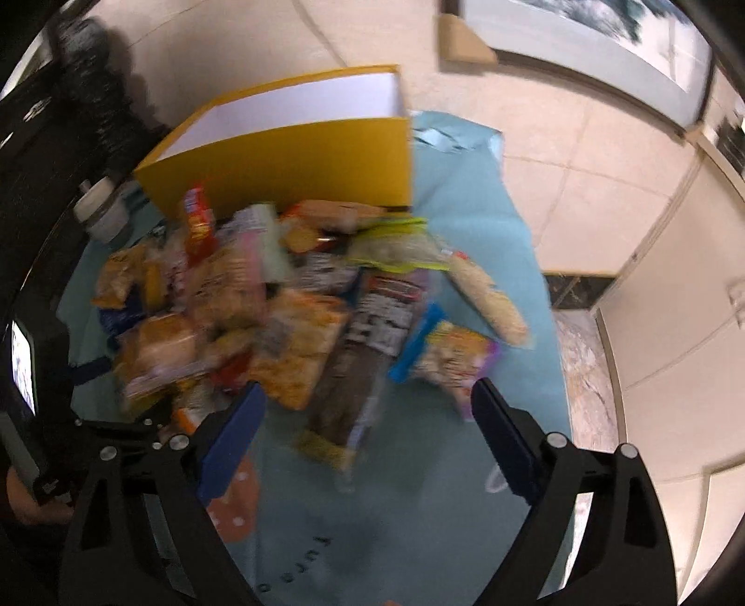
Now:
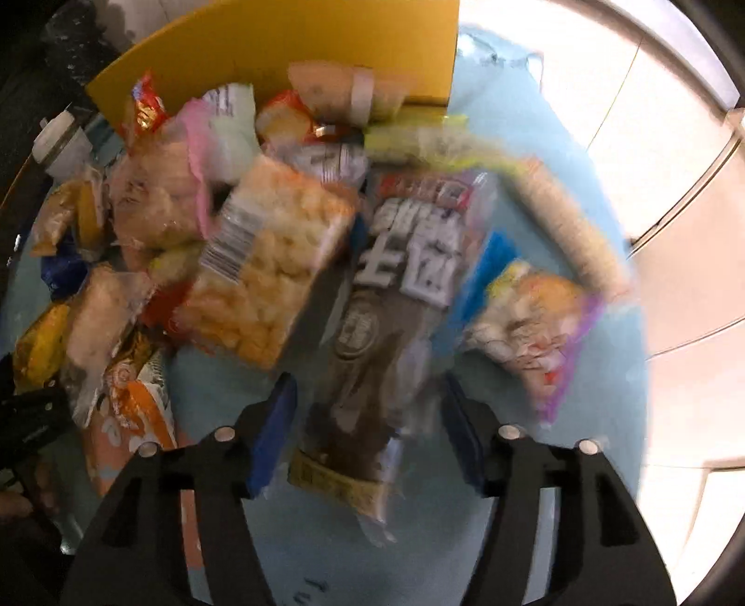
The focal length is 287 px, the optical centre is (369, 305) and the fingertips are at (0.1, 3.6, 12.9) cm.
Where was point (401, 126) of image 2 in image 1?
[376, 236]
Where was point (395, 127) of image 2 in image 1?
[372, 237]
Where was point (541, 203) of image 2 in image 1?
[464, 285]
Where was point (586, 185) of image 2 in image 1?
[511, 257]
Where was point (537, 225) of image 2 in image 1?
[465, 298]
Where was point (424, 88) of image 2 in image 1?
[391, 200]
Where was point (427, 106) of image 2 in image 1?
[395, 211]
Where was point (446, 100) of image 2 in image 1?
[408, 205]
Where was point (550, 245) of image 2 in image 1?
[474, 310]
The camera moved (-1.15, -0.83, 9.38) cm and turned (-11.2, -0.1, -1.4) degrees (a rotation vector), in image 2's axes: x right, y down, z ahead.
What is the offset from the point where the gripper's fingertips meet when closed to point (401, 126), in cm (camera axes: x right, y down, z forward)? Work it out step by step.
Match in image 1: (376, 236)
Lens distortion: too large to triangulate
Estimated depth: about 14.4 cm
Right of the camera: about 1.9 cm
Down from the camera: about -10.5 cm
Offset = (right, down, depth) - fingertips = (1.9, -10.5, 14.4) - (0.1, 3.6, 12.9) = (1.8, -14.1, 1.5) cm
Between the fingers? no
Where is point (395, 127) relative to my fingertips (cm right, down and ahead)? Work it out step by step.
Match in image 1: (372, 237)
Lens distortion: too large to triangulate
Estimated depth: about 14.2 cm
Right of the camera: about 1.5 cm
Down from the camera: about -10.2 cm
Offset = (right, down, depth) - fingertips = (1.5, -10.2, 14.2) - (0.1, 3.6, 12.9) = (1.4, -13.8, 1.3) cm
Between the fingers? no
